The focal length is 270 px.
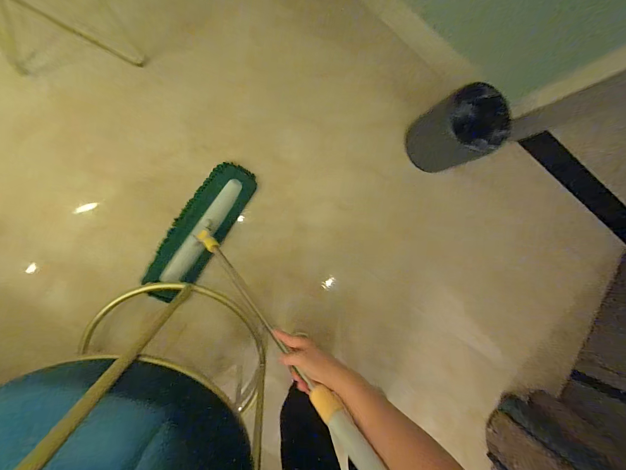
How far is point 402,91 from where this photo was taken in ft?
3.226

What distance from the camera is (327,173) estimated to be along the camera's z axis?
1107 mm

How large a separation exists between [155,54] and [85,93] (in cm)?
25.5

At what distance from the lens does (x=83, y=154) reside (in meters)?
0.916

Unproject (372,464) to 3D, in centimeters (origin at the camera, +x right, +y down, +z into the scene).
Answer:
(7.4, 28.3, 33.8)

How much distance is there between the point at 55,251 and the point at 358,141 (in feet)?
3.724

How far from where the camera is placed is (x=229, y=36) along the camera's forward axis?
89.1 cm

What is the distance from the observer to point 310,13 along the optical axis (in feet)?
2.937

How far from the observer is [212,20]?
0.867 metres

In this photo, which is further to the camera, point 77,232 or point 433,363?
point 433,363

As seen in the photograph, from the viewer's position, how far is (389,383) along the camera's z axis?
103.8 centimetres

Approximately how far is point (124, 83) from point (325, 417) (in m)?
1.063

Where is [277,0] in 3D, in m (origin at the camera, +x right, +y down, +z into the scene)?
(-0.112, -0.734, 0.859)

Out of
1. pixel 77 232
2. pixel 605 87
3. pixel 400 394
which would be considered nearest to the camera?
pixel 605 87

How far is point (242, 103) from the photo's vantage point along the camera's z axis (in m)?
0.975

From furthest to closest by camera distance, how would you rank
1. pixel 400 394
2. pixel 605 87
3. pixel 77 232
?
pixel 400 394
pixel 77 232
pixel 605 87

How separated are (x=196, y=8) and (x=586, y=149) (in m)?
1.414

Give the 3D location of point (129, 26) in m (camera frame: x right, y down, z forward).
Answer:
(-0.540, -0.613, 0.807)

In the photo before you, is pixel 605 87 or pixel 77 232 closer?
pixel 605 87

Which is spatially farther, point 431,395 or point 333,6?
point 431,395

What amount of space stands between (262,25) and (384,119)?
0.521 meters

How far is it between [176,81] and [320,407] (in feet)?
3.253

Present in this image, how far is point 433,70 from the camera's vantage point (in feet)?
2.988
